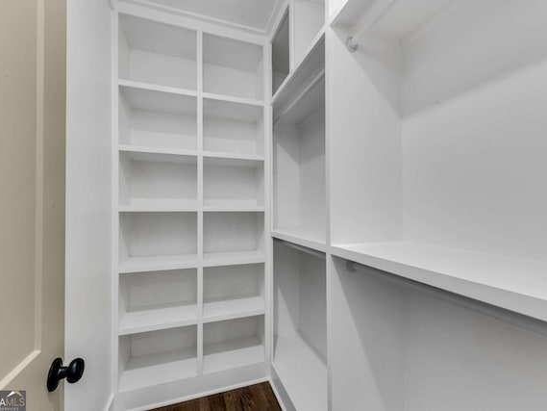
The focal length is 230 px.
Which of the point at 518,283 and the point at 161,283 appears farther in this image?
the point at 161,283

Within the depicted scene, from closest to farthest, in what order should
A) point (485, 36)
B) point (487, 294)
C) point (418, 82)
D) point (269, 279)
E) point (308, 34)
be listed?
1. point (487, 294)
2. point (485, 36)
3. point (418, 82)
4. point (308, 34)
5. point (269, 279)

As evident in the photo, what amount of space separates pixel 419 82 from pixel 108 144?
1.56 metres

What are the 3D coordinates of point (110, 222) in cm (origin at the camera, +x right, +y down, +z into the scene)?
(-95, 10, 130)

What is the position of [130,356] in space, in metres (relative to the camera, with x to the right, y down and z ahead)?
(-1.01, 1.07, 1.58)

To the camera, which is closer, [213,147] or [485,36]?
[485,36]

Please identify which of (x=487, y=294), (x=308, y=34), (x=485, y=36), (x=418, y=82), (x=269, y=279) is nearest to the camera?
(x=487, y=294)

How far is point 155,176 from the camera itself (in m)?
1.63

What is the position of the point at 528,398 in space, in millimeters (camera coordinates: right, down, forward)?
(668, 506, 594)

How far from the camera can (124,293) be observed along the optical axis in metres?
1.46

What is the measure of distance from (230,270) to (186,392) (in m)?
0.78

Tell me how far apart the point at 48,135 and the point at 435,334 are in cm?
137

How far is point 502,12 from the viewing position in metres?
0.63

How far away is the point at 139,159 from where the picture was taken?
1.57 m

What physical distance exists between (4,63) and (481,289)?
1025 millimetres

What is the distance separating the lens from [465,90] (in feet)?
2.39

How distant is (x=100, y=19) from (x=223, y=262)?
1.49m

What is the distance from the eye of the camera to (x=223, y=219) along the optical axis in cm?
179

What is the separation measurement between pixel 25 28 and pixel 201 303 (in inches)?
54.8

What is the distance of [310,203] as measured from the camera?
1684 millimetres

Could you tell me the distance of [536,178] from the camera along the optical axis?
22.6 inches

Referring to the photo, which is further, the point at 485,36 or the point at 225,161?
the point at 225,161

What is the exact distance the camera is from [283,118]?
1.73 metres
